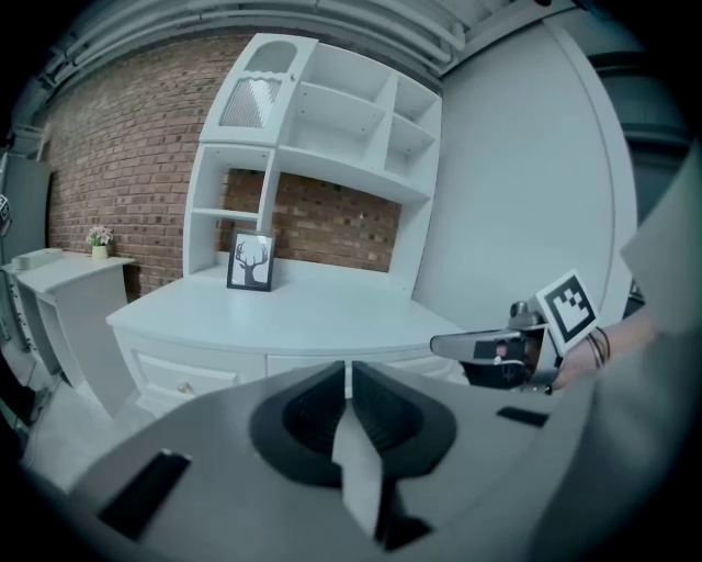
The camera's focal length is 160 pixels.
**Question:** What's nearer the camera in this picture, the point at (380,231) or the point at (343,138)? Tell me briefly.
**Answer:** The point at (343,138), by the look of it.

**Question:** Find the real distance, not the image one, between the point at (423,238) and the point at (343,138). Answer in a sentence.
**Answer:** I'd say 66.4 cm.

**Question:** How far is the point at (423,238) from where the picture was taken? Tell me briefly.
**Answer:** Roughly 73.6 cm.

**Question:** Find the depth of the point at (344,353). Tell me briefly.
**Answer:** Looks like 32.2 cm.

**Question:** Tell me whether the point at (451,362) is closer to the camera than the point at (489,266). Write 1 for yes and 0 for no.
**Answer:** 1

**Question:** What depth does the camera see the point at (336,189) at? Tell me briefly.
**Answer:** About 84.9 cm from the camera.

